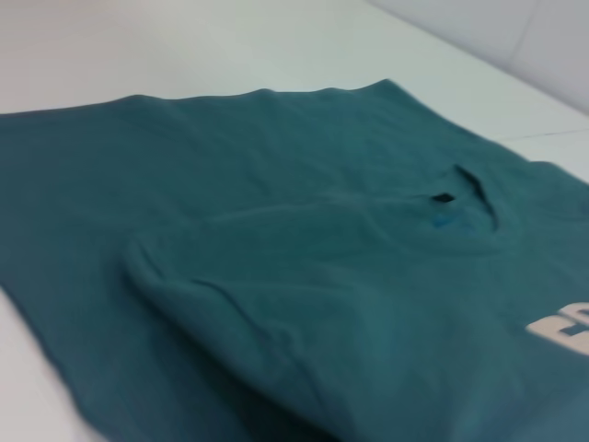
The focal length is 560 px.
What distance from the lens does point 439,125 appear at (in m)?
0.629

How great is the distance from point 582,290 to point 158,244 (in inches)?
12.02

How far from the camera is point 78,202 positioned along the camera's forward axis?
347mm

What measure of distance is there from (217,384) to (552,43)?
833 mm

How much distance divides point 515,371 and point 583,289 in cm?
13.4

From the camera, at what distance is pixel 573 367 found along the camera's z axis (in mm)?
338

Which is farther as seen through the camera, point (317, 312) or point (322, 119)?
point (322, 119)

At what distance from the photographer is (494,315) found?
361 mm

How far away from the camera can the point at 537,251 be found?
0.446m

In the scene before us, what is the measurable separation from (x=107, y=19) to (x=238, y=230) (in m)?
0.422

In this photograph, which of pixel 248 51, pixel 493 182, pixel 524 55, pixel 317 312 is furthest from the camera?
pixel 524 55

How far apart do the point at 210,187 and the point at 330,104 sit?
0.825 feet

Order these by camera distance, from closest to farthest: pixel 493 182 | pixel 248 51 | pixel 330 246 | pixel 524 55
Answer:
pixel 330 246 < pixel 493 182 < pixel 248 51 < pixel 524 55

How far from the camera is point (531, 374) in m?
0.324

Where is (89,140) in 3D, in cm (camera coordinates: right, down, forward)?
(-14.5, -6.2, 41.3)

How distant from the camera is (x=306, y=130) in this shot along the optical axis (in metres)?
0.533

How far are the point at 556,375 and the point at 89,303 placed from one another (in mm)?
263

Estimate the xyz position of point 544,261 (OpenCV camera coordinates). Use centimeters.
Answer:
(19.7, 2.7, 43.6)

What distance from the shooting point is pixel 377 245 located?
1.293 ft

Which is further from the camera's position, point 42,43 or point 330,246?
point 42,43

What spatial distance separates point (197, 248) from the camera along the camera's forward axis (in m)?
0.338

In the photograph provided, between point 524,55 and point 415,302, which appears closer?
point 415,302

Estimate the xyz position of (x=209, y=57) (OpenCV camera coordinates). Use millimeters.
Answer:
(-90, -191, 641)
